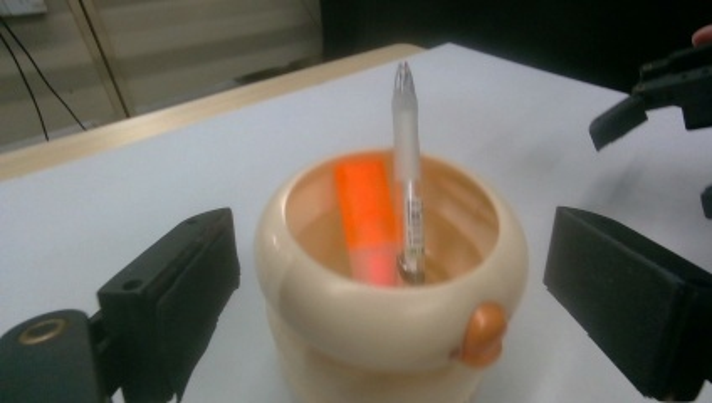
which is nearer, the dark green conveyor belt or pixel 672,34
no dark green conveyor belt in this image
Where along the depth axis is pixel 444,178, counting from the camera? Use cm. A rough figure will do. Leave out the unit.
16
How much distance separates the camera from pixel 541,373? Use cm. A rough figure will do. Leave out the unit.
19
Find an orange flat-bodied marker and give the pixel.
366,220
